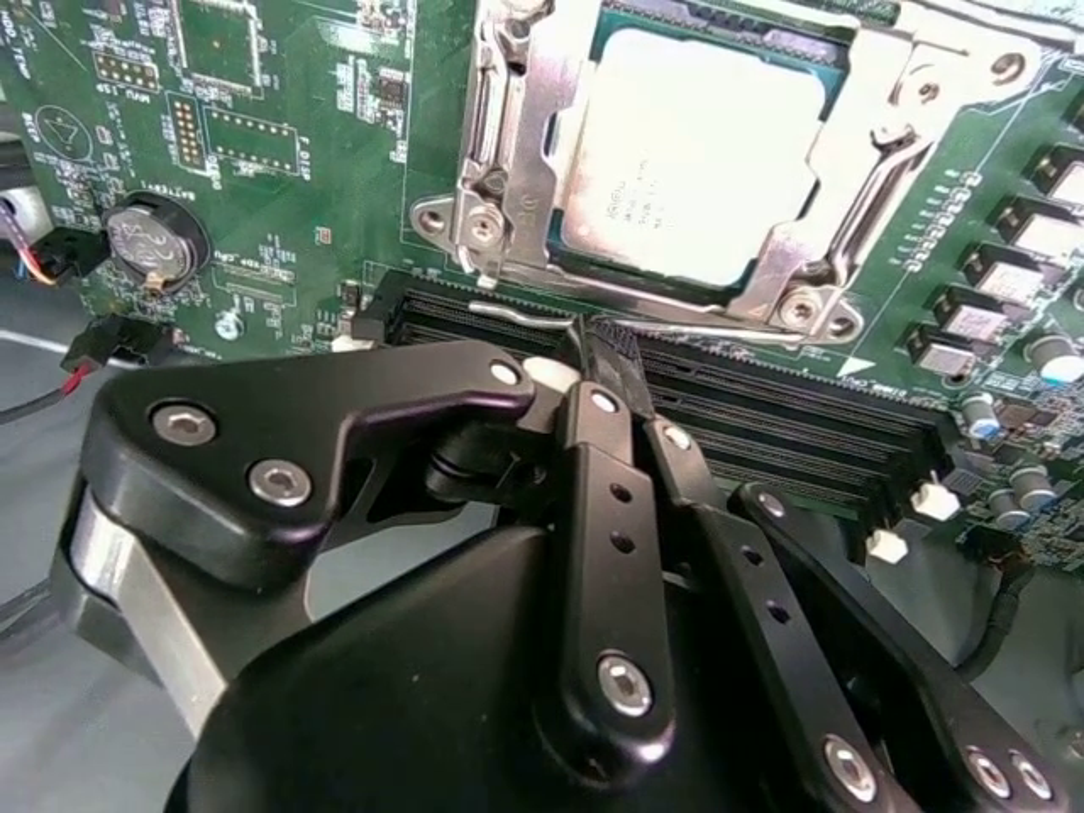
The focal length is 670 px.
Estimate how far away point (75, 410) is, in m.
0.174
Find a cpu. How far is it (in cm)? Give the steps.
Pixel: (703, 153)
Opposite edges: (580, 133), (810, 189)
Span in pixels = √((810 - 580)² + (189 - 133)²) = 237 px
True span ≈ 4.4 cm
Depth = focal length · true span / span in pixels = 670 · 4.4 / 237 = 12.4 cm
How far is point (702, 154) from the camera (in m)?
0.121
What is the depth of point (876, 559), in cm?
19.0
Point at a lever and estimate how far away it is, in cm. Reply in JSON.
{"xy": [510, 312], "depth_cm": 15.6}
